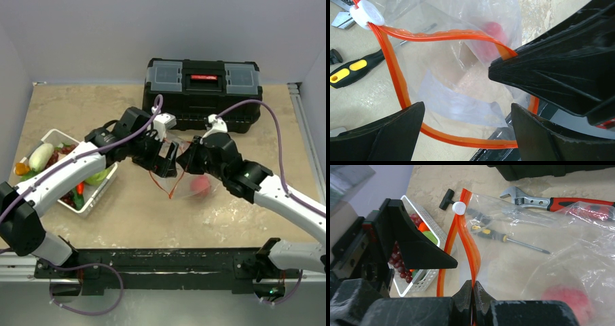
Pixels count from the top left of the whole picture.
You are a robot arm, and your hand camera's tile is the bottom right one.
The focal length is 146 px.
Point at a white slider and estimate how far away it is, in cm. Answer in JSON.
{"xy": [458, 208], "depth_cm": 16.8}
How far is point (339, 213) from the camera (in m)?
0.105
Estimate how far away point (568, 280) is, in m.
0.276
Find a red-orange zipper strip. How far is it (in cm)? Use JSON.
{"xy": [472, 256], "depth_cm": 13.9}
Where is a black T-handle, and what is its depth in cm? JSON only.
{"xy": [445, 199], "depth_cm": 48.4}
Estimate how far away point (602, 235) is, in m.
0.258
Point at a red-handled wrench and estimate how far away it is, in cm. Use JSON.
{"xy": [565, 203], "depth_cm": 28.8}
